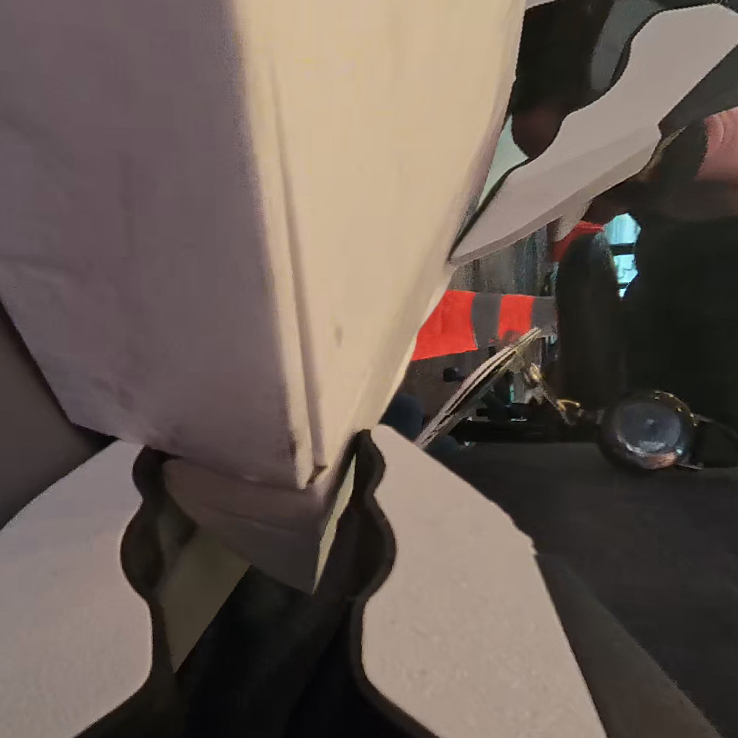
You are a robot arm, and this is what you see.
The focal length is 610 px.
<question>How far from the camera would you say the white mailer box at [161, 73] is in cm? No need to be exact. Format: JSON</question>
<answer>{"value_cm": 6}</answer>
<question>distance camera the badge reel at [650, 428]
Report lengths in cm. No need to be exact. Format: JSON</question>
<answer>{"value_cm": 26}</answer>
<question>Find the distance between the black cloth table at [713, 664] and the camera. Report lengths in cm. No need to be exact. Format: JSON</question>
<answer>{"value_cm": 20}</answer>
